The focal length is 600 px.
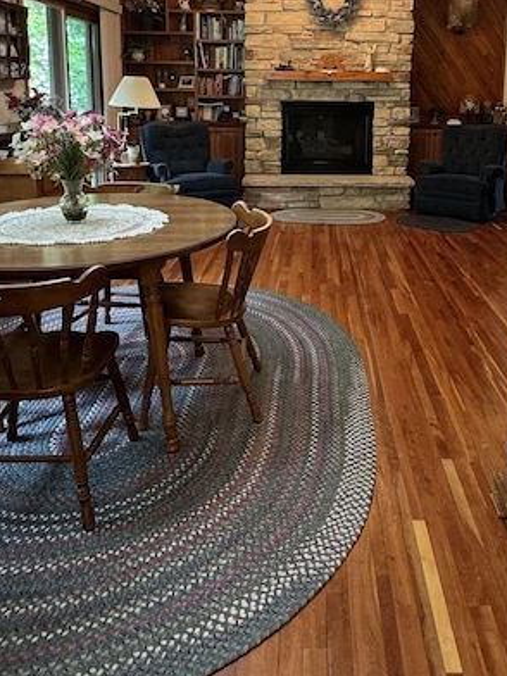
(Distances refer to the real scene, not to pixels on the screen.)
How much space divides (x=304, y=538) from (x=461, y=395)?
107 cm

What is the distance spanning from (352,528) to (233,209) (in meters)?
1.46

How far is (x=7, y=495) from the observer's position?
2.30 metres

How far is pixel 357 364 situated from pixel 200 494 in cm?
108

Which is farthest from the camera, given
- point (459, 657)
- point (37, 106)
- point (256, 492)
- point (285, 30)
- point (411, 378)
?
point (285, 30)

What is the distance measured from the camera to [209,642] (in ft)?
5.64

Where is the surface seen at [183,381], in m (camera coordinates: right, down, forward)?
(-0.25, 0.13, 2.49)

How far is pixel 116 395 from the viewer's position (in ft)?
8.74

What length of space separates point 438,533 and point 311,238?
3.51 m

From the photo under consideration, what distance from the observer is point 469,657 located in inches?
63.8

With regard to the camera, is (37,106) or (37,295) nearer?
(37,295)

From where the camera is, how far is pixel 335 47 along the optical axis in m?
5.89

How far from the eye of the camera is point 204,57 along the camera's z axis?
642 centimetres

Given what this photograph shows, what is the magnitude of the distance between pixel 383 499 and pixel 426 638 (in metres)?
0.50

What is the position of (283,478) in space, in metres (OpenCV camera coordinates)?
(0.12, 0.45, 2.25)

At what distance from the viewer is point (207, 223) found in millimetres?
2564

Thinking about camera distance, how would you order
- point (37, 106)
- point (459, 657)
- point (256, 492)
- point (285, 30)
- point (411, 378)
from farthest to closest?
point (285, 30)
point (37, 106)
point (411, 378)
point (256, 492)
point (459, 657)

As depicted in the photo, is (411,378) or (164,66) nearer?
(411,378)

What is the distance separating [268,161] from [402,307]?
3.42 metres

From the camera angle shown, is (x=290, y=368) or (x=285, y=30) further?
(x=285, y=30)

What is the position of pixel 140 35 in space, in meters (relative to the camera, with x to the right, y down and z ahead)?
(-1.33, -3.51, 6.47)

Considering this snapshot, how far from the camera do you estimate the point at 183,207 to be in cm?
289

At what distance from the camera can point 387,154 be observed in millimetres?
6203
